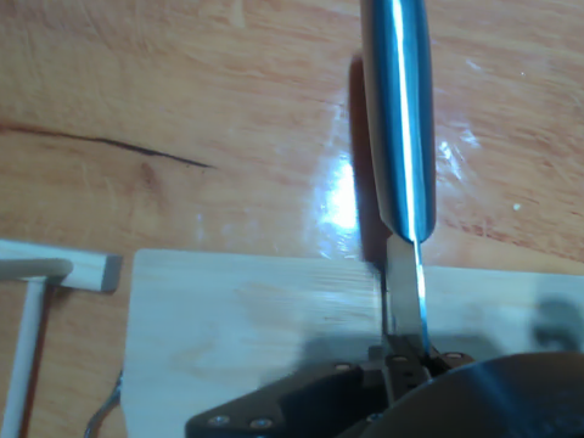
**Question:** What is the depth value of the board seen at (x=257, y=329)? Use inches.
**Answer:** Its depth is about 11.2in.

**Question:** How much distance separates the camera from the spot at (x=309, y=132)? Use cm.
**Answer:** 30.9cm.

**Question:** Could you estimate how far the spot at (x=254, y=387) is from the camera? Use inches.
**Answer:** Close to 11.1in.

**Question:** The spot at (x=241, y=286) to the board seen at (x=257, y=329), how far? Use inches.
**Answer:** roughly 0.9in

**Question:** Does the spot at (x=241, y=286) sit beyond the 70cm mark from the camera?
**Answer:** no

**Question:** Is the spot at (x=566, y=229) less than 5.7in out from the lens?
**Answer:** no

